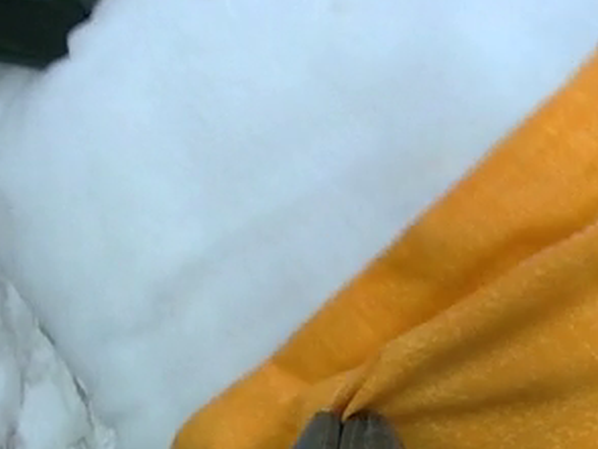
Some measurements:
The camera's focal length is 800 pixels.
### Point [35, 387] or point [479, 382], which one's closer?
Should be point [479, 382].

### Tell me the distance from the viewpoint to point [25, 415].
Roughly 47.8 cm from the viewpoint.

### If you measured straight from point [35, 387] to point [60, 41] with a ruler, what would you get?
26.8 cm or so.

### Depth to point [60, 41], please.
I'd say 27.8 cm.

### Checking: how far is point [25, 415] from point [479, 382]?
Around 38.6 cm.

